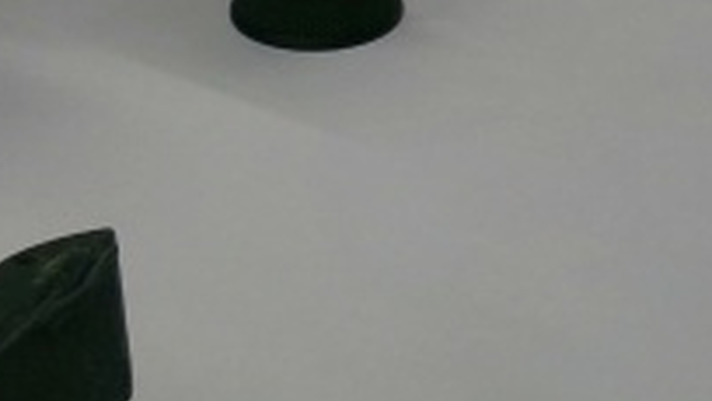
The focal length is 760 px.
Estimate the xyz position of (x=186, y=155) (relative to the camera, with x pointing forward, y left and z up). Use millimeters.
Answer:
(284, 62, 17)

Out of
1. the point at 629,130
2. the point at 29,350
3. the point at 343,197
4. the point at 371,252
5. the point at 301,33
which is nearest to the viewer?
the point at 29,350

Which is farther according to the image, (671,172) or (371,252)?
(671,172)

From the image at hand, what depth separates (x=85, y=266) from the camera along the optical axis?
0.260ft

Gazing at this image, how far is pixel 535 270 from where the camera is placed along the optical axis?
234 mm

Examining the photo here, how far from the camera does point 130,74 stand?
328mm

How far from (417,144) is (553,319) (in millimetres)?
94

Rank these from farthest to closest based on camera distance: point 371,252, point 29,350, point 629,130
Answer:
1. point 629,130
2. point 371,252
3. point 29,350

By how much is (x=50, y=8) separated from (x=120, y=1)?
0.108ft

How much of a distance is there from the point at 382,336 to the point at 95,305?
0.14 m

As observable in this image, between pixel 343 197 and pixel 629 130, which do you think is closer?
pixel 343 197

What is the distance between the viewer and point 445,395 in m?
0.20

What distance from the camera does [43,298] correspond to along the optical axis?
0.238 ft

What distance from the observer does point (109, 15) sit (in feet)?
1.22

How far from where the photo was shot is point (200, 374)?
207mm

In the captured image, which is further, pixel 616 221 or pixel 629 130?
pixel 629 130

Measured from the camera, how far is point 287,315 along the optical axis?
0.22 meters

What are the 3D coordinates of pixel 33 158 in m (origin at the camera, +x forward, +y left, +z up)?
(0.283, 0.117, 0.015)

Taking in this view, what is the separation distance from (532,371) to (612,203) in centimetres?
8.1

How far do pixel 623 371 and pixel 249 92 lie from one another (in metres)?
0.19

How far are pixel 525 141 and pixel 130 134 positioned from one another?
0.493 feet

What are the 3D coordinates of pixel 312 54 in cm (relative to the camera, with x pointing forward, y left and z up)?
(34.1, 1.9, 6.5)

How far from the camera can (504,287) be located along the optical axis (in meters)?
0.23
